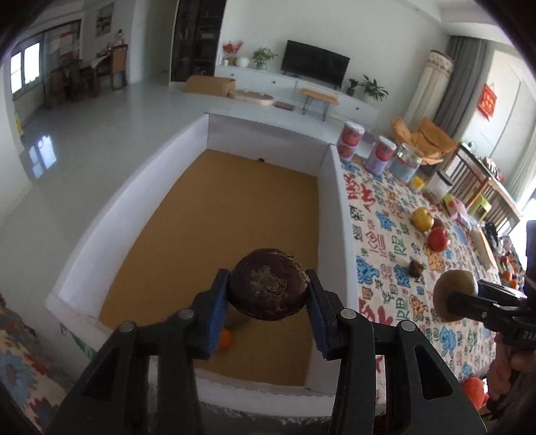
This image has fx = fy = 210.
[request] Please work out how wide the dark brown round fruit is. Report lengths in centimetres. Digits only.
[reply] 4.1
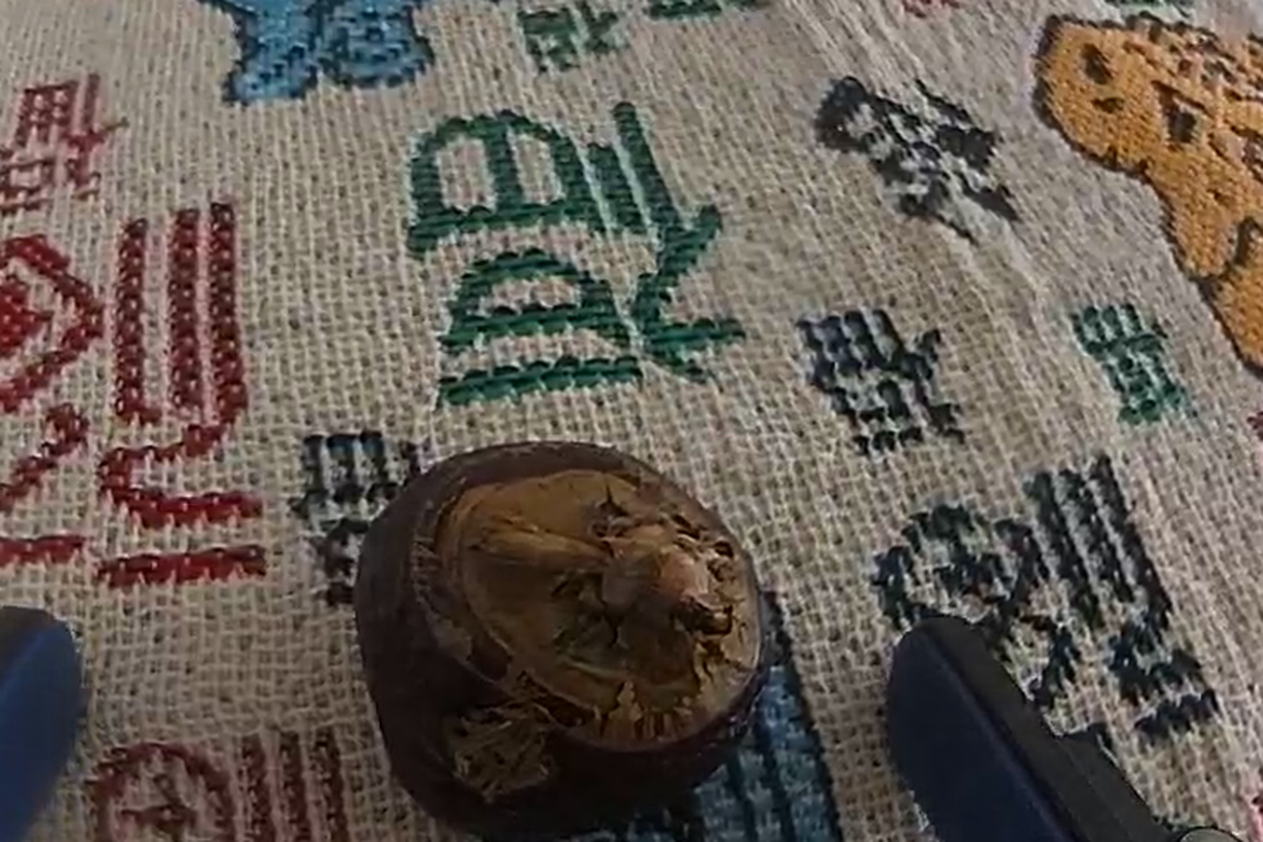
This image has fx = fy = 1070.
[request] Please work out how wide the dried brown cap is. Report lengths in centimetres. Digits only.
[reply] 3.8
